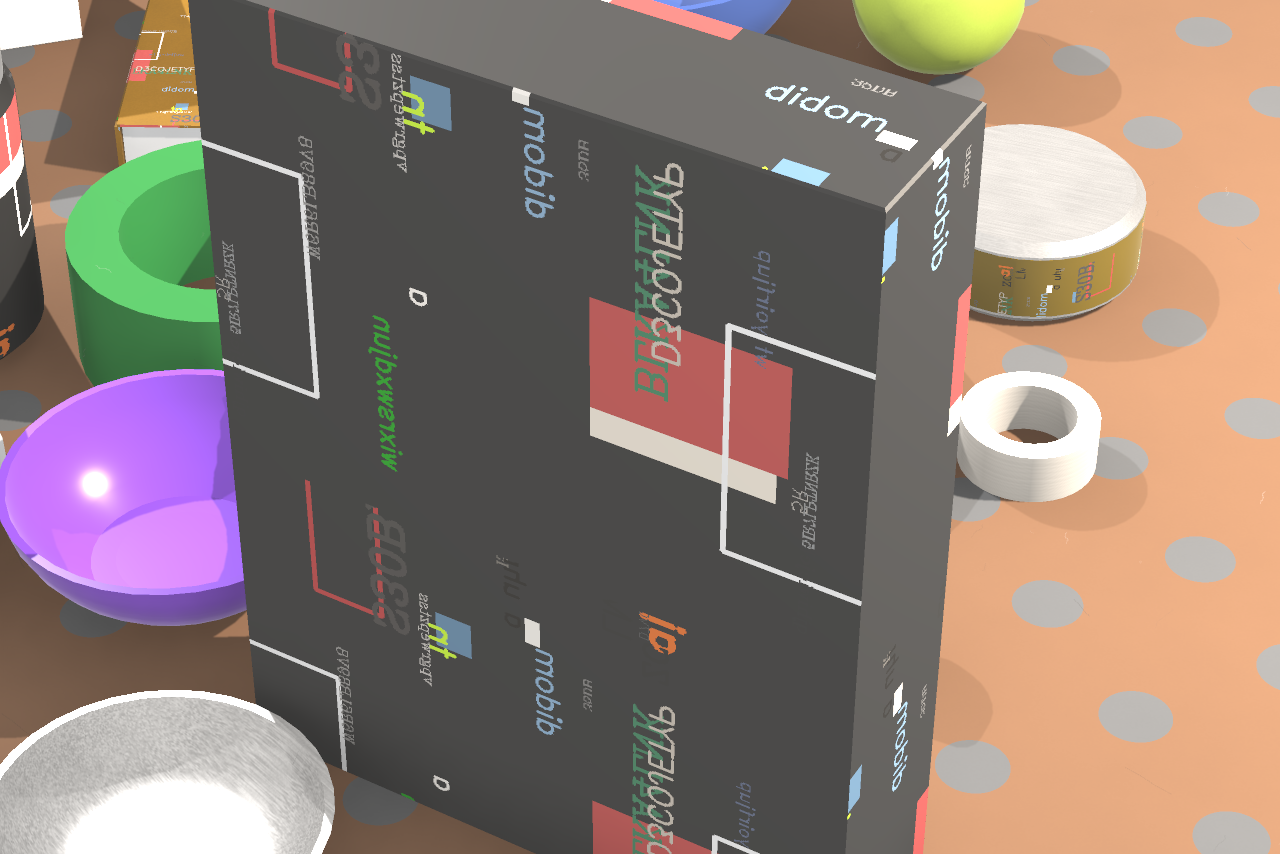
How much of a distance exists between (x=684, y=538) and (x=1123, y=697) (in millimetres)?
224

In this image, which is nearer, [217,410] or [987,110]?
[217,410]

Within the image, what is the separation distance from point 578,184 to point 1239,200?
49.7cm

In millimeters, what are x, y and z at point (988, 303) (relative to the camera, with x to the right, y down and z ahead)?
(126, -45, 1163)

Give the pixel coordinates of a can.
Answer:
(1053, 224)

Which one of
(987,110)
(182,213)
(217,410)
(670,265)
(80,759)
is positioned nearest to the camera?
(670,265)

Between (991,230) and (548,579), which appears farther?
(991,230)

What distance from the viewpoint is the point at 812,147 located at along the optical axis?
2.531 ft

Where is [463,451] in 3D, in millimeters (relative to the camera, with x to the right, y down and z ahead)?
(-48, 7, 875)

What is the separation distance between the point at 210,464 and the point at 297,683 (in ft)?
0.45

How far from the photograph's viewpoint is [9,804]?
0.95m

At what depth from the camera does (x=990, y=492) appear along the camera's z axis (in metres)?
1.09

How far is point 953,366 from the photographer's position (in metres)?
0.83

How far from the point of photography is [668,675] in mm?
882

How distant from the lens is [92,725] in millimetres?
976

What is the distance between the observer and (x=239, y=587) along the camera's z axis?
100.1 centimetres

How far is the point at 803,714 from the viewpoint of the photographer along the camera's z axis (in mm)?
862

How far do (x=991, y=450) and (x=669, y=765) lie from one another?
0.23 meters
